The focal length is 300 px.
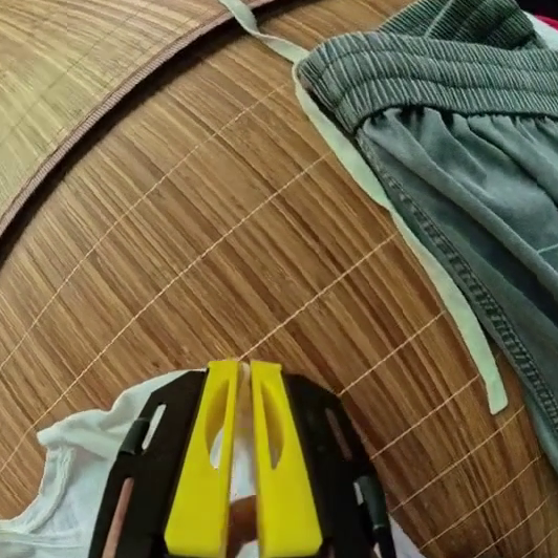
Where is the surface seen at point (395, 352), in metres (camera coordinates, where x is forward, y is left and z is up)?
(0.263, -0.110, -0.063)

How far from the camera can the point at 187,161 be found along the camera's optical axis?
10.84 inches

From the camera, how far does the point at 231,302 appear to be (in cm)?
26.3

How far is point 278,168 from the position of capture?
27.6 centimetres

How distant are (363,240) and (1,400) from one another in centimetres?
44.9

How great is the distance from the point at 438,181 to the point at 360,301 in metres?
0.12

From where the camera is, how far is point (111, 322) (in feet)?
0.85

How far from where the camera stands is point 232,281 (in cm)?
26.5

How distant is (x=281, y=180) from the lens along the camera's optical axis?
0.28m

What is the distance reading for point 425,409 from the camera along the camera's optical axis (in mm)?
258

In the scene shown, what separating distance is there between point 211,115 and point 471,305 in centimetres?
30.2

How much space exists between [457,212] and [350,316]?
12.7cm

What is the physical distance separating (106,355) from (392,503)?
1.122ft

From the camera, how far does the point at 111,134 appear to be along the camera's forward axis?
277 millimetres

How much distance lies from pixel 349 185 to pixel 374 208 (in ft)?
0.10

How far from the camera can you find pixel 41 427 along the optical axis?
24.0 cm

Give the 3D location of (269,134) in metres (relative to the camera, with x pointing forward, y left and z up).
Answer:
(0.279, 0.006, 0.140)

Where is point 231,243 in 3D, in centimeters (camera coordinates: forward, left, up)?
(26.9, 4.1, 3.2)
